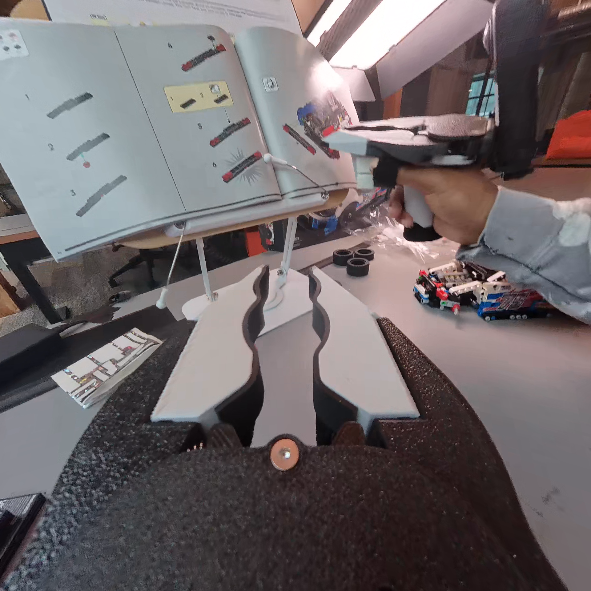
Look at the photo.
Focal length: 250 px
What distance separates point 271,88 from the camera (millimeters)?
about 295 mm
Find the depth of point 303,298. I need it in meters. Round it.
about 0.42 m
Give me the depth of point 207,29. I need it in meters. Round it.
about 0.26 m
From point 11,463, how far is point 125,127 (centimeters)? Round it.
about 32 cm
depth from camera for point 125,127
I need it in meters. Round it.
about 0.24 m
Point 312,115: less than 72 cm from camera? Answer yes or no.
yes
